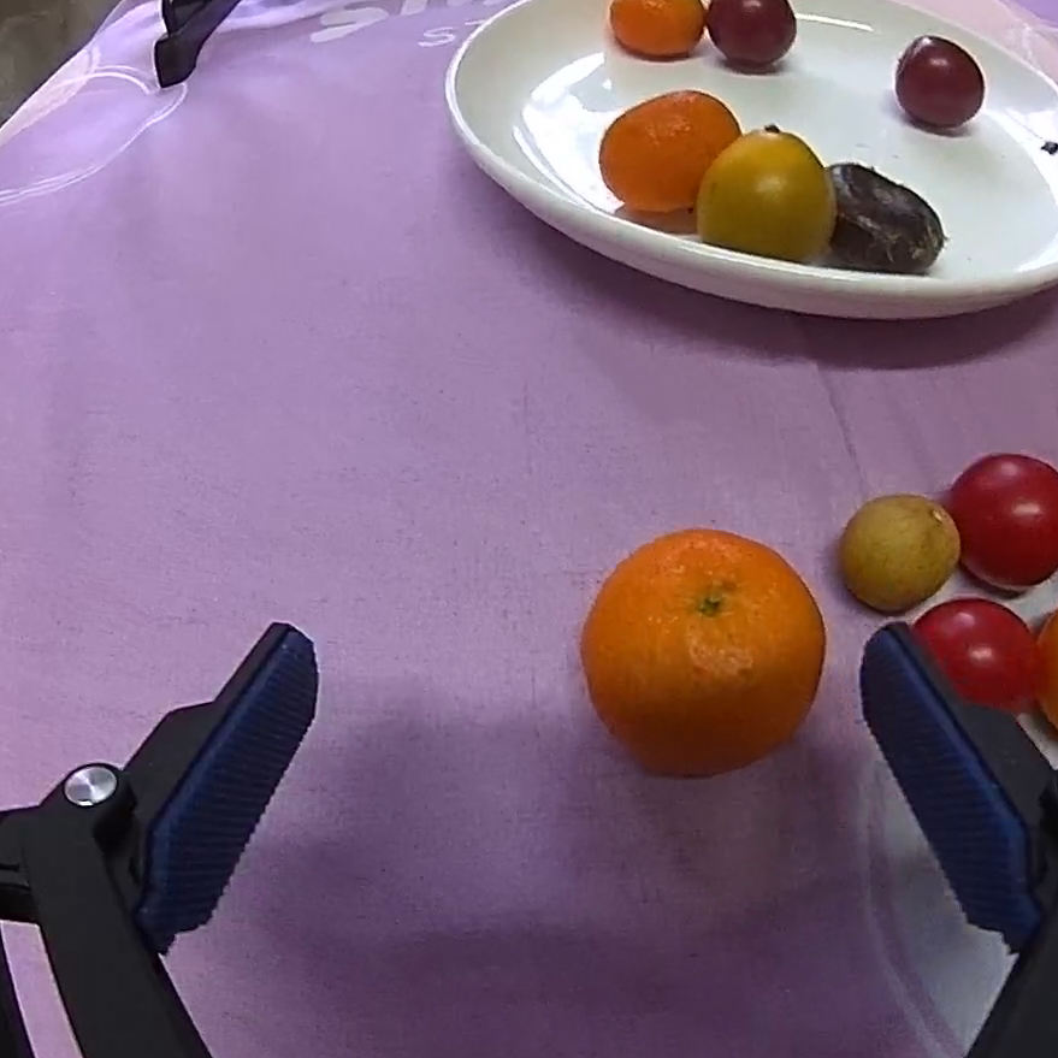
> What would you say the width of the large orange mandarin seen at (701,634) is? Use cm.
4.3 cm
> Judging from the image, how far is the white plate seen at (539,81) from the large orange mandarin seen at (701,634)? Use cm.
23.9 cm
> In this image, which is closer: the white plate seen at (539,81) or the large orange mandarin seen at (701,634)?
the large orange mandarin
